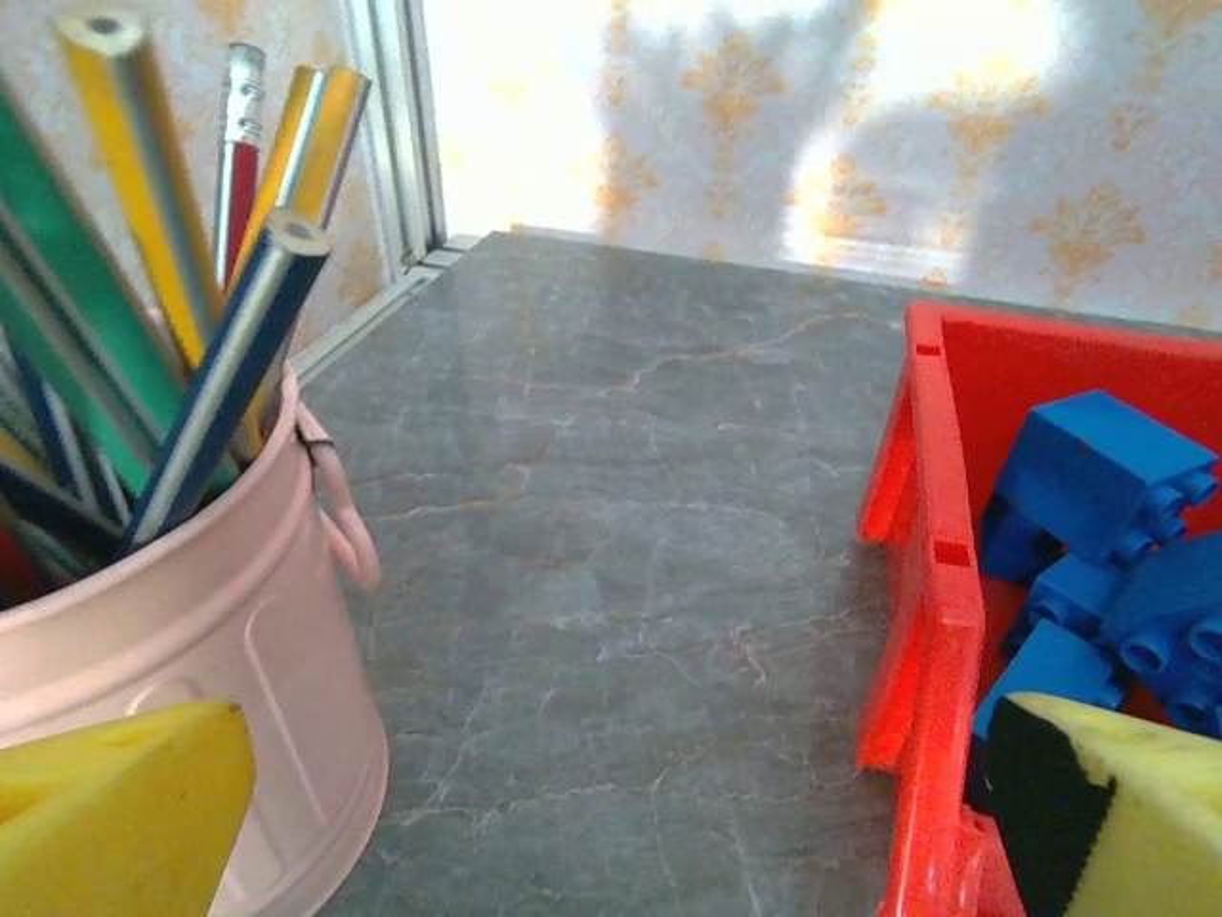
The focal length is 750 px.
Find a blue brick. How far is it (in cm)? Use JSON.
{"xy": [1096, 472], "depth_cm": 20.7}
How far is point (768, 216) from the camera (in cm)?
47.8
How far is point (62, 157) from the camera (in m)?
0.297
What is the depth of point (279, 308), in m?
0.090
